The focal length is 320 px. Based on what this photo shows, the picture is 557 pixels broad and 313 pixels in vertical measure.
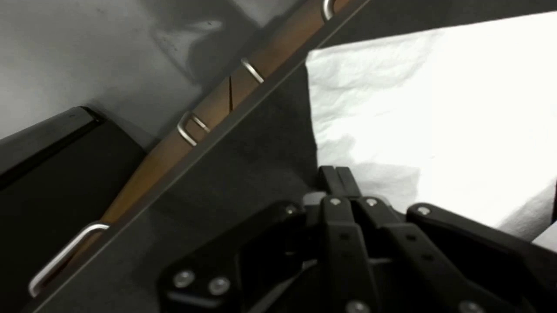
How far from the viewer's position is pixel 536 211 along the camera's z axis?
8.04 inches

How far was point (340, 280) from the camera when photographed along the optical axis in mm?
76

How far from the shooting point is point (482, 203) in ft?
0.647

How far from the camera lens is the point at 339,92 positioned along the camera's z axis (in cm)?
16.2

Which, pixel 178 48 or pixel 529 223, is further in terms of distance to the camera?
pixel 178 48

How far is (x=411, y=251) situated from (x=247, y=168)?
99 mm

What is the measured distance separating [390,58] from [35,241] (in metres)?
0.566

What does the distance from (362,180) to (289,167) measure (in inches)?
1.64

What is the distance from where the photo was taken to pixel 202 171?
0.168 m

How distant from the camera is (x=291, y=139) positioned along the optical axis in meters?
0.169

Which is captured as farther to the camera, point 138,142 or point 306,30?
point 138,142

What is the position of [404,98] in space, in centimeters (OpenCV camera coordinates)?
(6.5, -3.1, 16.6)

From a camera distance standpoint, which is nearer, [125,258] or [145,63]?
[125,258]

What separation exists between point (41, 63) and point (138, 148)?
13.59 inches

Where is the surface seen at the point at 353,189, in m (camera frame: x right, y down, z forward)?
(0.033, 0.015, 0.142)

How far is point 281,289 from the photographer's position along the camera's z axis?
0.116 meters

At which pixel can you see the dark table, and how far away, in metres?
(261, 165), 0.172 metres

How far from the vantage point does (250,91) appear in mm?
412
